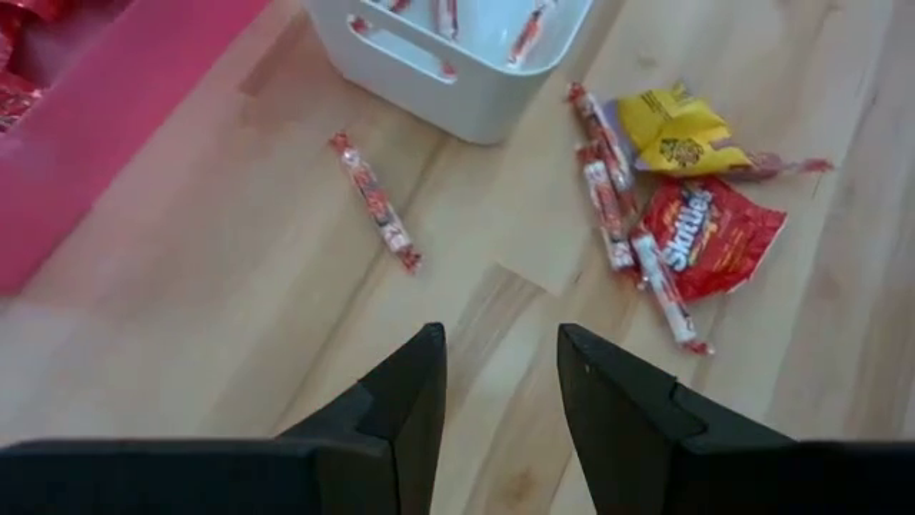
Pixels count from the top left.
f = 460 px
> Tell me whether the white bin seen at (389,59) sits left of the fingers. (yes/no)
yes
> Forward distance along the approach axis, fingertips to the white bin?
Around 150mm forward.
> my fingertips and the thin red-and-white candy stick seen at (392,229), less than 90mm apart? (yes/no)
no
> Which way, up or down in the wrist camera picture, should the jaws move so they point straight at the white bin?
Needs to go up.
